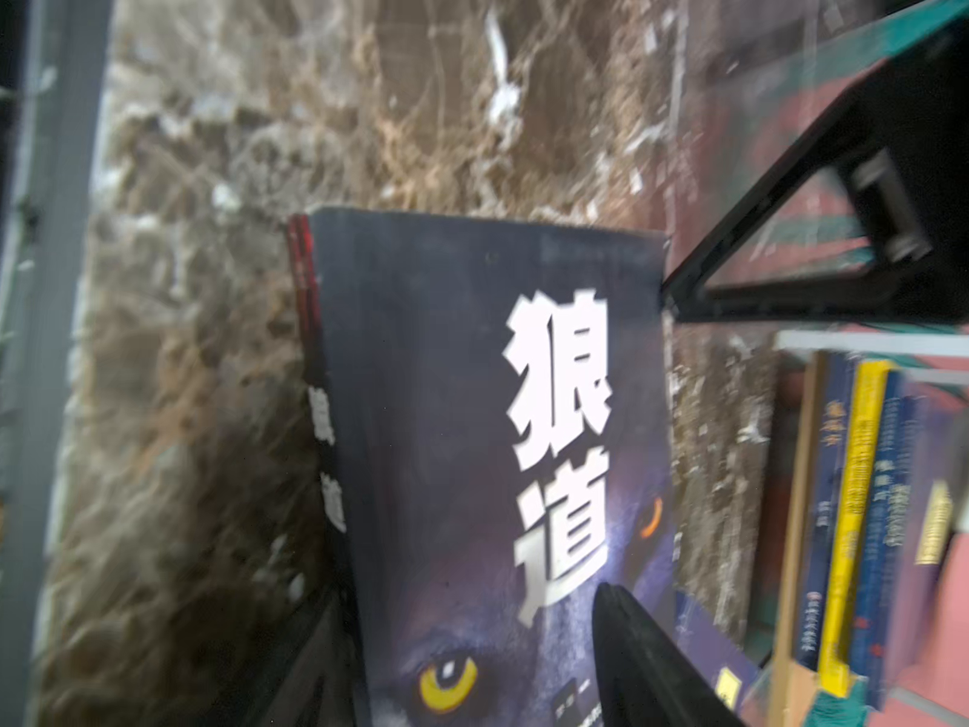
**Question:** I want a half-size crop that includes the navy book at x=866, y=607. Which half do I discard, right or left?
**Answer:** Left.

**Question:** Suppose the yellow book at x=874, y=369 gets bumped leftward in the photo. Does that move it toward the centre?
**Answer:** Yes.

**Question:** Is a rightward sweep from the image centre the one that risks meeting the yellow book at x=874, y=369?
**Answer:** Yes.

**Question:** If I tell the robot to shift its gripper leftward in the camera frame, will that help it reach the navy book at x=866, y=607?
**Answer:** No.

